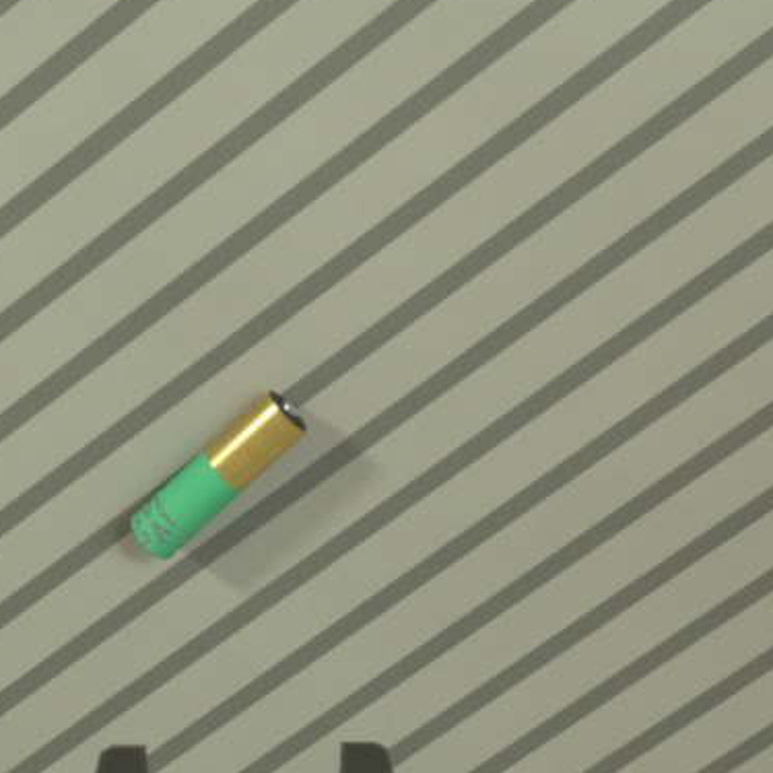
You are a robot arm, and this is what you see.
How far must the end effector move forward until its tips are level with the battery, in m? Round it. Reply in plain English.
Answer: Around 0.15 metres to go.
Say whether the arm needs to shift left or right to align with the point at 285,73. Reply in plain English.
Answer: Going by the photo, right.
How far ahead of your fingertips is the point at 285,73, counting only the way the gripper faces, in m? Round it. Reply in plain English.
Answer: Still 0.19 metres.
